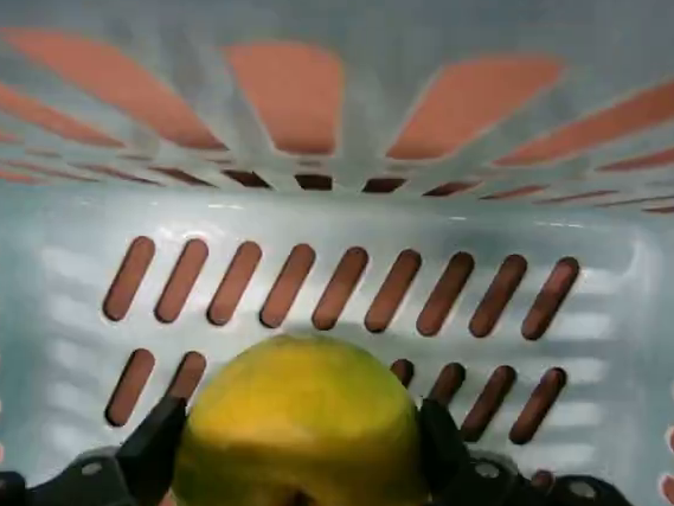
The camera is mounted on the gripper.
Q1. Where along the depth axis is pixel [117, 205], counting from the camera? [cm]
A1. 18.2

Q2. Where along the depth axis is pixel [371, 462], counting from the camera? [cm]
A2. 11.7

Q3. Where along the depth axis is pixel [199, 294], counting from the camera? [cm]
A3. 18.9

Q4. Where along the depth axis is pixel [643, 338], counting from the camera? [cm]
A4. 18.7

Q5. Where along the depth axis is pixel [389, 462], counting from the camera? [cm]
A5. 11.9

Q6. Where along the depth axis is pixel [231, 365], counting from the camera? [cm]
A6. 13.7

